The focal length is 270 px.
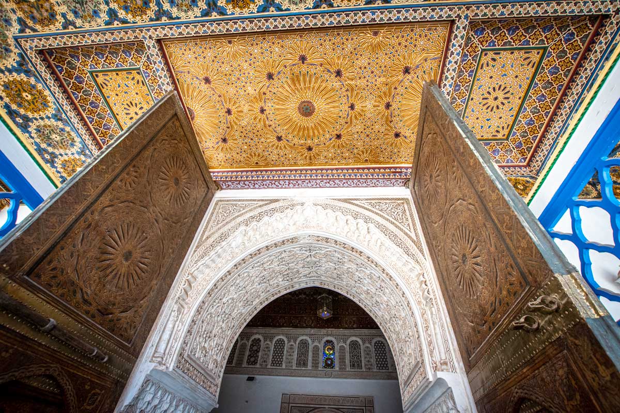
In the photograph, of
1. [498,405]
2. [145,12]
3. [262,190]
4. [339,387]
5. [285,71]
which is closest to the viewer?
[498,405]

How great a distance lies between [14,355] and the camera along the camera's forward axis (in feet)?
3.84

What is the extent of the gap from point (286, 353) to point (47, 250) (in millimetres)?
4221

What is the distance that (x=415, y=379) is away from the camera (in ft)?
6.91

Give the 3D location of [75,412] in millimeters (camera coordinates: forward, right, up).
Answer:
(1426, -1229, -1082)

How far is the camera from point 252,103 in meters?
2.81

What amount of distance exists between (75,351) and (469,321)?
2201mm

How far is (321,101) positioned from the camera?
278 cm

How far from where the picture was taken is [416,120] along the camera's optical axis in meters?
2.82

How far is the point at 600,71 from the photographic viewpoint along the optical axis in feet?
6.80

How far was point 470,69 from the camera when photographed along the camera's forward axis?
2.35 meters

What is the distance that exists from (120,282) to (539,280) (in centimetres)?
224

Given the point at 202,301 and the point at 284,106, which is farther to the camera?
the point at 284,106

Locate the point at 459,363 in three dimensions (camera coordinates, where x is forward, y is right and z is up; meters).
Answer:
(1.70, 0.94, -0.98)

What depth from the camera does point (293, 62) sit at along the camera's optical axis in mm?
2521

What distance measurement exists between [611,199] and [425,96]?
1.45 m

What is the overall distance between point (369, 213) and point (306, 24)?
1.74 metres

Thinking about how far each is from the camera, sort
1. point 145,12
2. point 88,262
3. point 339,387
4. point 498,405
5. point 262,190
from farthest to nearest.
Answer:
point 339,387 → point 262,190 → point 145,12 → point 88,262 → point 498,405

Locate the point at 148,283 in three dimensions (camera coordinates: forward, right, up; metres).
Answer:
(2.04, -1.21, -0.58)

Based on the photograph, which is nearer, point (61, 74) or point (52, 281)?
point (52, 281)

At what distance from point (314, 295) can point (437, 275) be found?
329 centimetres

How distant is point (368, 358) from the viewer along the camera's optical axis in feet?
15.0

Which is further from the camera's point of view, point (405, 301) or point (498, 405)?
point (405, 301)
